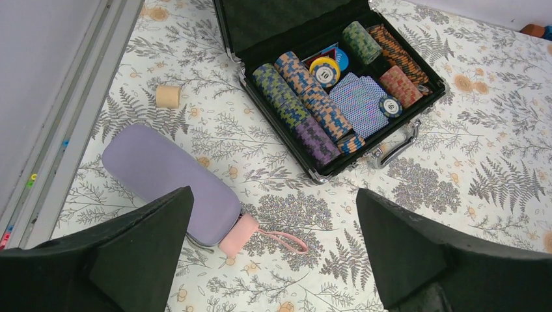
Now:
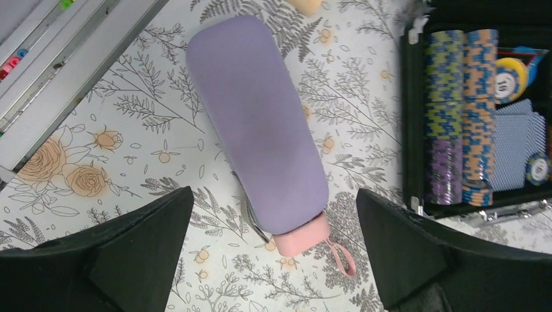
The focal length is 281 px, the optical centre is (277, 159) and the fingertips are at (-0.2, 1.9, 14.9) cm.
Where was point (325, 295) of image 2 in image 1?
[297, 278]
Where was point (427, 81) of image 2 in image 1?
[268, 99]
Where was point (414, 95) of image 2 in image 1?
[269, 111]
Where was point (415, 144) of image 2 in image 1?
[289, 138]
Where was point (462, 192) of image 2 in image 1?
[339, 148]
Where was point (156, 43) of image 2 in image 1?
[89, 172]
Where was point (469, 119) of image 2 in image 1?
[310, 104]
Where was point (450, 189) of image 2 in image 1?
[325, 150]
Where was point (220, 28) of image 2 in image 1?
[114, 140]
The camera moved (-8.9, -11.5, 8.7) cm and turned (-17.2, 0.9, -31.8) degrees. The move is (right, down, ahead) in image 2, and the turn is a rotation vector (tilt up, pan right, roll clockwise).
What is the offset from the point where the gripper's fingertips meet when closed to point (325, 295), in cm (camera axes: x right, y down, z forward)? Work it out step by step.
Match in image 1: (297, 278)
Lens distortion: small
Corrected for the turn = (297, 278) rotated by (17.2, -0.9, 31.8) degrees = (252, 183)
Parallax in y = 183 - 295 = -112 px
Pixels from centre = 183 - 159 = 24 px
Depth = (focal length * move down - pixels from centre * move ahead) / parallax = (281 * (-11.5) - 24 * 8.7) / (-112) = (-3231.5 - 208.8) / (-112) = -3440.3 / (-112) = 30.7 cm
Right of the camera ≈ 5.3 cm
Down from the camera ≈ 15.1 cm
From the fingertips = (right, down, depth) - fingertips = (5.3, 15.1, 30.7) - (-0.2, 1.9, 14.9) = (5.5, 13.2, 15.8) cm
Would the fingertips close on that exact spot? no
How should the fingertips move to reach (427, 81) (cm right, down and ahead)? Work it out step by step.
Match in image 1: (268, 99)
Lens distortion: small
Corrected for the turn = (268, 99) rotated by (17.2, -0.9, 31.8) degrees = (324, 10)
Parallax in x = 324 - 427 = -103 px
Pixels from centre = 324 - 277 = 47 px
Depth = (focal length * move right - pixels from centre * move ahead) / parallax = (281 * (-8.9) - 47 * 8.7) / (-103) = (-2500.9 - 408.9) / (-103) = -2909.8 / (-103) = 28.3 cm
Right of the camera ≈ 15.3 cm
Down from the camera ≈ -7.9 cm
From the fingertips = (right, down, depth) - fingertips = (15.3, -7.9, 28.3) - (-0.2, 1.9, 14.9) = (15.5, -9.8, 13.4) cm
Would the fingertips close on that exact spot? no
